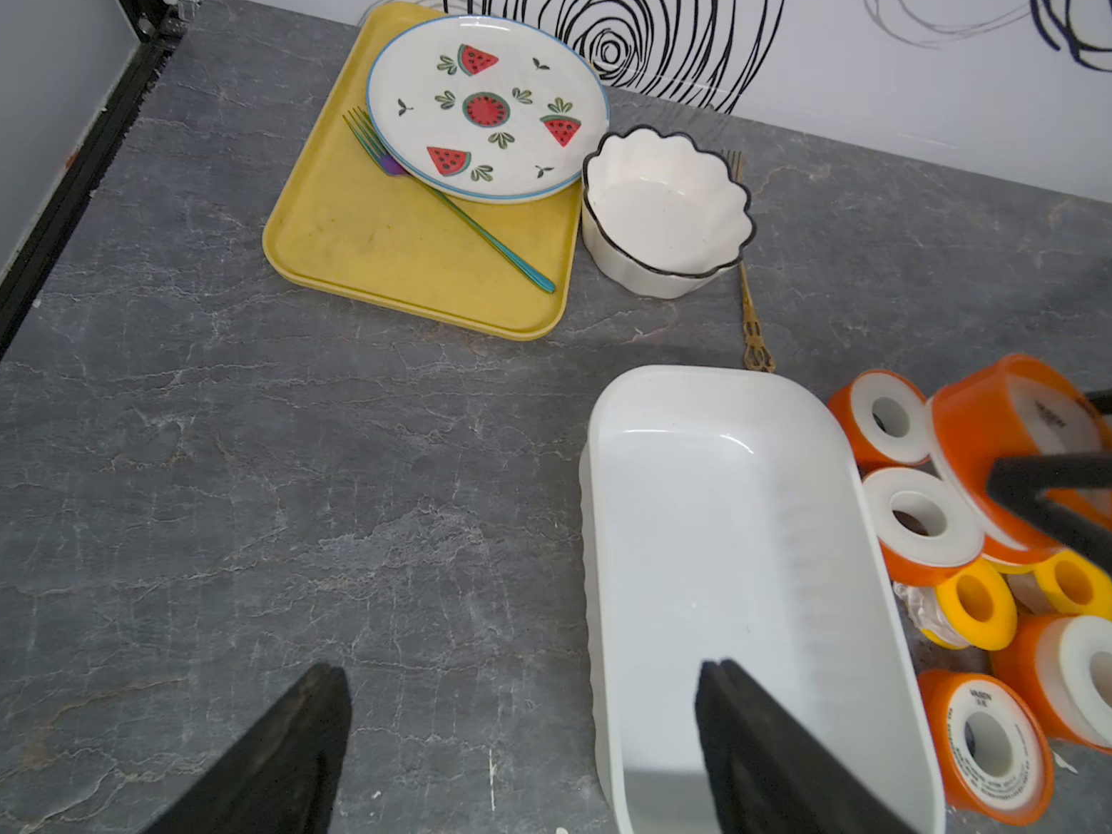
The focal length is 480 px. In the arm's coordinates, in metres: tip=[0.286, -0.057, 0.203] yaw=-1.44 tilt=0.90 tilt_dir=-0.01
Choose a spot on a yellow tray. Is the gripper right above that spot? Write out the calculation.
Yellow tray: pixel (361, 235)
Going straight down, the gripper lands at: (462, 652)
Error right in the picture ≈ -0.088 m
Error up in the picture ≈ 0.271 m
Picture right, in the arm's axes = (cos(yaw), sin(yaw)) = (cos(-1.44), sin(-1.44)) = (0.130, -0.991)
Picture up, in the arm's axes = (-sin(yaw), cos(yaw)) = (0.991, 0.130)
Move = error right · picture right + error up · picture up = -0.088 · (0.130, -0.991) + 0.271 · (0.991, 0.130) = (0.257, 0.122) m
Goal = tip + move = (0.286, -0.057) + (0.257, 0.122) = (0.543, 0.065) m
Length of the move = √(0.257² + 0.122²) = 0.284 m
Lined up (within 0.02 m)? 0.284 ≥ 0.02, so no
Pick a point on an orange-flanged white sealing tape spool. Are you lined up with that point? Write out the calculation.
Orange-flanged white sealing tape spool: pixel (993, 755)
Going straight down, the gripper lands at: (462, 652)
Error right in the picture ≈ 0.322 m
Error up in the picture ≈ -0.057 m
Picture right, in the arm's axes = (cos(yaw), sin(yaw)) = (cos(-1.44), sin(-1.44)) = (0.130, -0.991)
Picture up, in the arm's axes = (-sin(yaw), cos(yaw)) = (0.991, 0.130)
Move = error right · picture right + error up · picture up = 0.322 · (0.130, -0.991) + (-0.057) · (0.991, 0.130) = (-0.015, -0.327) m
Goal = tip + move = (0.286, -0.057) + (-0.015, -0.327) = (0.271, -0.384) m
Length of the move = √((-0.015)² + (-0.327)²) = 0.327 m
Lined up (within 0.02 m)? 0.327 ≥ 0.02, so no
